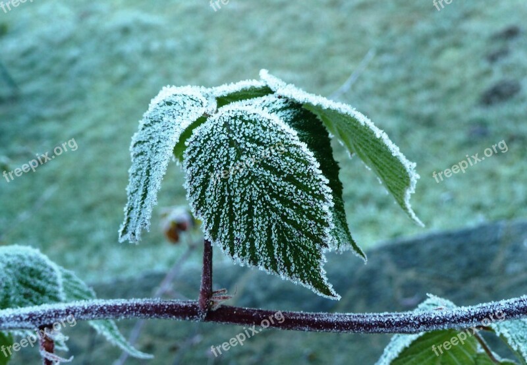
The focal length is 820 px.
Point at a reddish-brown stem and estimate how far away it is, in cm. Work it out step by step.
Position in the image: (206, 279)
Edges: (203, 317), (208, 240)
Span in the image = sqrt((208 - 203)**2 + (317 - 240)**2) = 77 px
True span ~ 2.4 cm
Depth = focal length * true span / span in the image = 820 * 2.4 / 77 = 25.6 cm
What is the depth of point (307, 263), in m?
0.235
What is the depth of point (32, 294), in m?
0.322
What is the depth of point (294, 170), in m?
0.238
